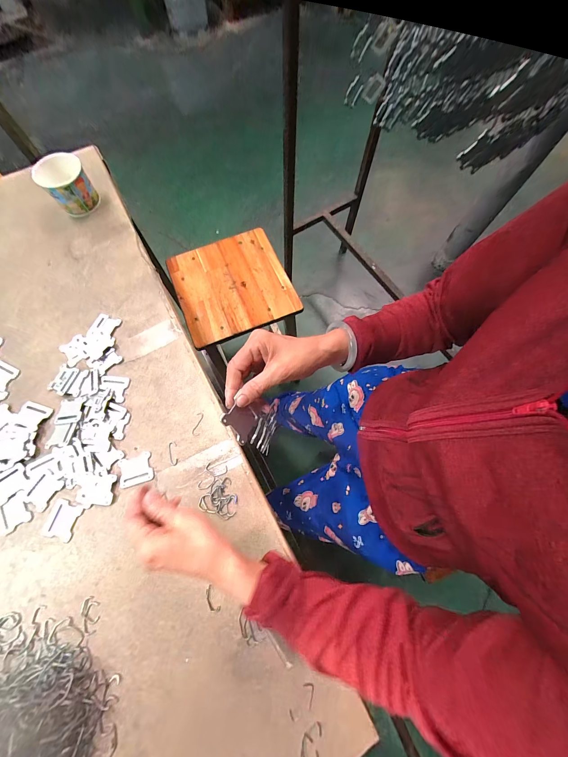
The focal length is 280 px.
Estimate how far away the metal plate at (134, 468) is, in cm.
43.5
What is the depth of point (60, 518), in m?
0.410
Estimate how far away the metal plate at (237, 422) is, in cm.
30.1
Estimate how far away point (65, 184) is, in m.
0.531
